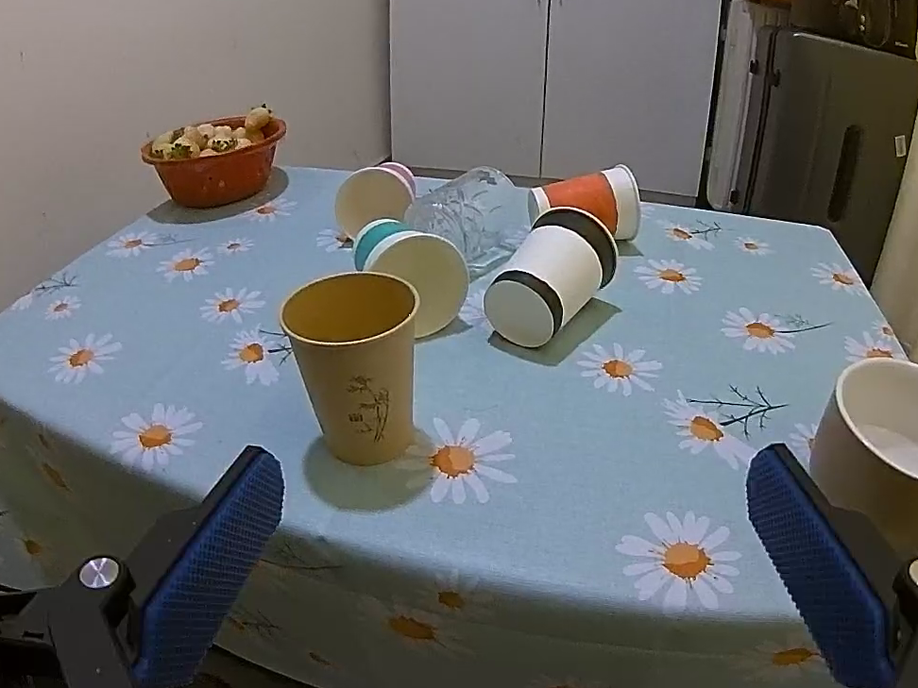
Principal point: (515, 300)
### What is the position of the paper cup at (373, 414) expressed in the camera frame? Axes: x right, y down, z forward. Answer in millimetres.
[-68, 60, 279]

### If the camera's axes are x right, y down, z forward, what are the coordinates of the beige mug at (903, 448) relative to the camera, in millimetres?
[233, 92, 278]

